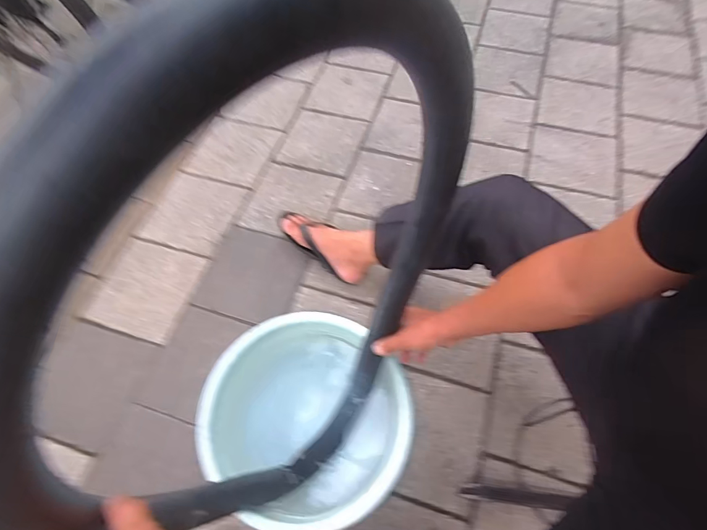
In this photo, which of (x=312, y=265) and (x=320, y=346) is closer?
(x=320, y=346)

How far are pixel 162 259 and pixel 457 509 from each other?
90.6 centimetres

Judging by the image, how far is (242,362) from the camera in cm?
79.6

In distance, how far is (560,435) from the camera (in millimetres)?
841

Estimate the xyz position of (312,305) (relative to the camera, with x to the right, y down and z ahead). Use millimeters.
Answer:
(-103, 100, 1005)

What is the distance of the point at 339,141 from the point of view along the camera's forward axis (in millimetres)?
1263

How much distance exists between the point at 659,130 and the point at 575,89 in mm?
290

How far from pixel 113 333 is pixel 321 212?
0.61 metres

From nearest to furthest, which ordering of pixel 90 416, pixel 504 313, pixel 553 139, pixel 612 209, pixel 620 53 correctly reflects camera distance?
1. pixel 504 313
2. pixel 90 416
3. pixel 612 209
4. pixel 553 139
5. pixel 620 53

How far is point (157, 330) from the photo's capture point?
3.234 feet

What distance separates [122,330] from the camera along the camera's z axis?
0.98 metres

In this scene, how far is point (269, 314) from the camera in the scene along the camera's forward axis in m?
1.00

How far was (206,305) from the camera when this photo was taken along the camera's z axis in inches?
39.74

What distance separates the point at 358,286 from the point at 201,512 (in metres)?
0.59

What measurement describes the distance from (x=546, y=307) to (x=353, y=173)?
838mm

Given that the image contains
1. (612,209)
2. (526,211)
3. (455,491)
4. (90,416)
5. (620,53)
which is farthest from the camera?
(620,53)

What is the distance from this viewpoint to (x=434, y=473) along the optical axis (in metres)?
0.81

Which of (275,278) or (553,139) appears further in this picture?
(553,139)

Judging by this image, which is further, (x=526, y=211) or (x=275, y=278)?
(x=275, y=278)

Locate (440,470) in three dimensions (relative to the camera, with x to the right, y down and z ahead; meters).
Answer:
(0.175, 0.415, 0.817)

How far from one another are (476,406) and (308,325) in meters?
0.41

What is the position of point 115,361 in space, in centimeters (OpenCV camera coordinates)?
(-55.4, 22.3, 93.8)

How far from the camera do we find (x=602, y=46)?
1489 mm
